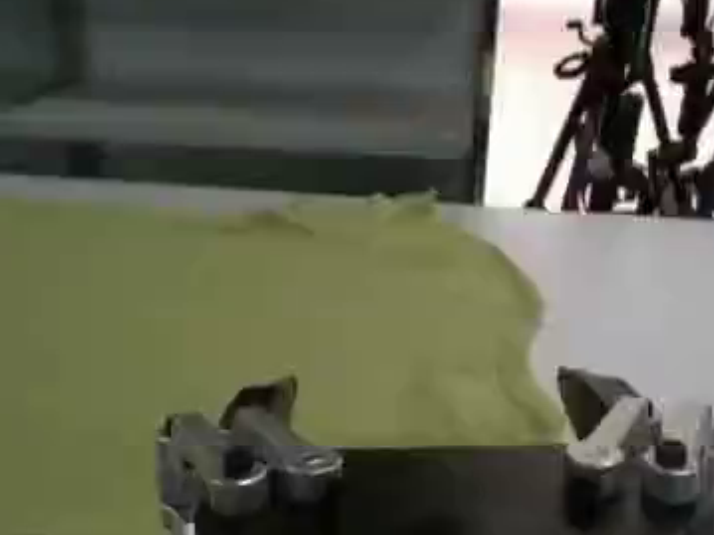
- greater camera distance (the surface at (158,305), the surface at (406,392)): surface at (158,305)
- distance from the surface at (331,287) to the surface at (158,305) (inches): 4
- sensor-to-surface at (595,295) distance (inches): 17
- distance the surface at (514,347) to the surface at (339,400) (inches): 4
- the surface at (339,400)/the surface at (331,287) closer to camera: surface at (339,400)
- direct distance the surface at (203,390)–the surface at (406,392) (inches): 4
